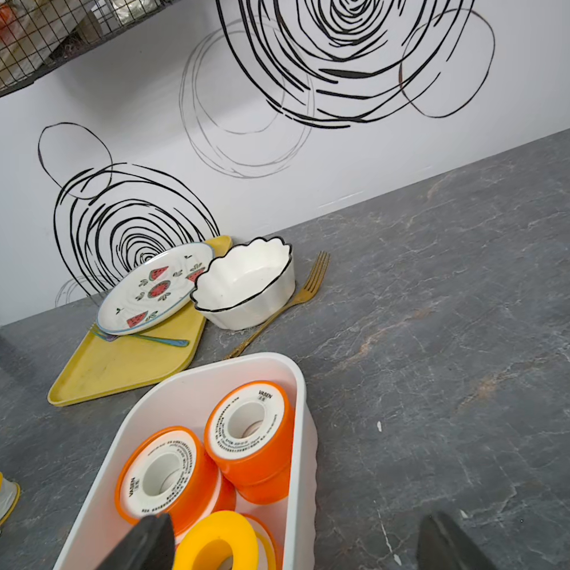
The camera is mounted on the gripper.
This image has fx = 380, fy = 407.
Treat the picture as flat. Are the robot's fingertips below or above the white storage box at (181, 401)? Below
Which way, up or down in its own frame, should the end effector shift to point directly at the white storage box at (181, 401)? Down
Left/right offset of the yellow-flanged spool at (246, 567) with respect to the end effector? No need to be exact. Left: 28 millimeters
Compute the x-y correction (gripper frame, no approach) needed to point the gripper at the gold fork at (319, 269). Right: 27 millimeters, down: 80 millimeters
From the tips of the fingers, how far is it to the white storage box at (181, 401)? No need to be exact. Approximately 271 millimeters
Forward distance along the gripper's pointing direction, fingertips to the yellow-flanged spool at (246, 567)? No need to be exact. Approximately 68 millimeters
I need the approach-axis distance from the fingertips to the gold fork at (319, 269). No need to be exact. Approximately 386 millimeters
